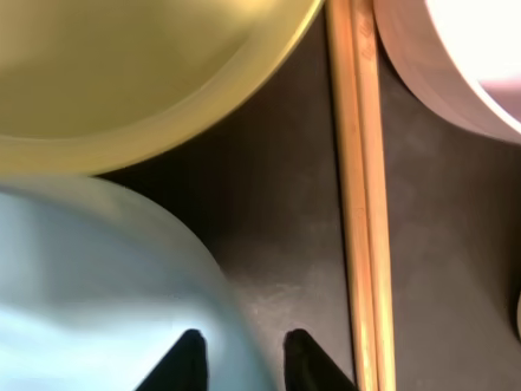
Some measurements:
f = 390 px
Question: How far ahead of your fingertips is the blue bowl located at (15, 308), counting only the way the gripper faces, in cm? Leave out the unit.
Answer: 2.3

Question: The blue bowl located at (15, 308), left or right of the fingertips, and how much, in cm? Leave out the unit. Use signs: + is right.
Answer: -7.0

